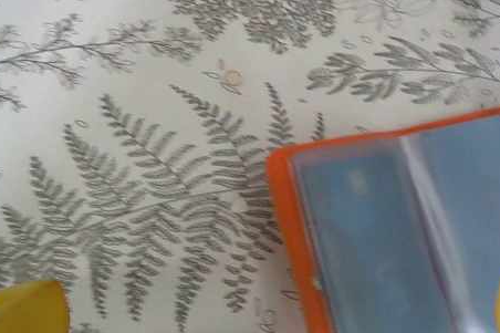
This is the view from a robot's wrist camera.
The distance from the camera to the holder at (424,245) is 19cm.
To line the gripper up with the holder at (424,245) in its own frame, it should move 6cm right and 5cm down.
